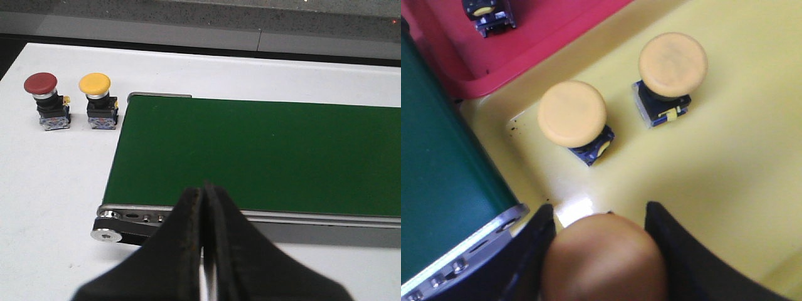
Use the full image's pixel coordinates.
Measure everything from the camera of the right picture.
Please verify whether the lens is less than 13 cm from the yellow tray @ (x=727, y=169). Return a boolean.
False
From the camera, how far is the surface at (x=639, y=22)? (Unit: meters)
0.258 m
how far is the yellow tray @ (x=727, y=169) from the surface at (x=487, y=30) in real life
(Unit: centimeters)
22.6 cm
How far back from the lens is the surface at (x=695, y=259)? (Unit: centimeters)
7.7 cm
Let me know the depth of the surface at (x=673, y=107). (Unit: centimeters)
20.9 cm
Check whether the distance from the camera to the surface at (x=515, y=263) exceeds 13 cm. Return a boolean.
False
